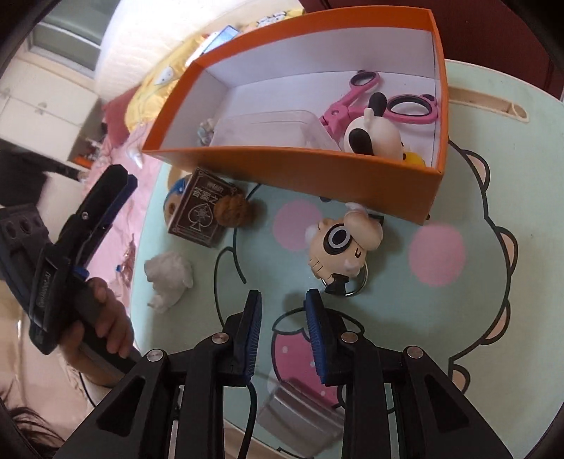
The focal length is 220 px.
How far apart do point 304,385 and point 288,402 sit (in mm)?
18

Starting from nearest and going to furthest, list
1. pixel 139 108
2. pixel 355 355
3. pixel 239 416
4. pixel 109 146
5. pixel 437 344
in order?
pixel 355 355 → pixel 437 344 → pixel 239 416 → pixel 139 108 → pixel 109 146

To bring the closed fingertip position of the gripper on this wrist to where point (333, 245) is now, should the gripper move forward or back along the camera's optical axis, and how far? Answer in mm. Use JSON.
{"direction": "back", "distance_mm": 35}

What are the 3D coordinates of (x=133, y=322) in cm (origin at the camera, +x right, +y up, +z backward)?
(-22.2, -12.3, -25.3)

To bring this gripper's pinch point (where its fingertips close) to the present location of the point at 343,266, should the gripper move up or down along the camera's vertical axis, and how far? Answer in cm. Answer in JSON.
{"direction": "up", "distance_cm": 2.5}

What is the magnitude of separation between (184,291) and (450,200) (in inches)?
9.03

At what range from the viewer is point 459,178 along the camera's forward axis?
9.4cm

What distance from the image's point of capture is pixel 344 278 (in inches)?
3.90

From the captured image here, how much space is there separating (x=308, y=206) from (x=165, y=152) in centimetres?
11.6

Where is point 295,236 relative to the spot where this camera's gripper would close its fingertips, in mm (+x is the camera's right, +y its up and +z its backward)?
(8, 39, -16)

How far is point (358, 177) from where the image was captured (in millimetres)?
78

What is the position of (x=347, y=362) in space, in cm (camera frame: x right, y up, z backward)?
(2.4, -4.4, -6.7)

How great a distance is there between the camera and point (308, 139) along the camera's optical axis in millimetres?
83

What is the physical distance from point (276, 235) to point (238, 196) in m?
0.040

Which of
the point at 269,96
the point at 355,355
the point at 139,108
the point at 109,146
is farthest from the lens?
the point at 109,146

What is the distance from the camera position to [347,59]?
0.416 ft

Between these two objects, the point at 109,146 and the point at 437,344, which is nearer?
the point at 437,344

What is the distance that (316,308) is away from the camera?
96 millimetres

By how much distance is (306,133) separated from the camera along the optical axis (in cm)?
8.2

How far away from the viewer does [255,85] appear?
197 millimetres

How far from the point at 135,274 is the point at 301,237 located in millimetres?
269

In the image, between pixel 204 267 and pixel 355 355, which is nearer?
pixel 355 355

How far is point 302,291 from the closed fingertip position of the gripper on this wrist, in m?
0.014

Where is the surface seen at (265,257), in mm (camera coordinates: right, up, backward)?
(-12, -12, -154)

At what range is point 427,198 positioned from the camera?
0.225 ft

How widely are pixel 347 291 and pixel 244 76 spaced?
23.9 cm
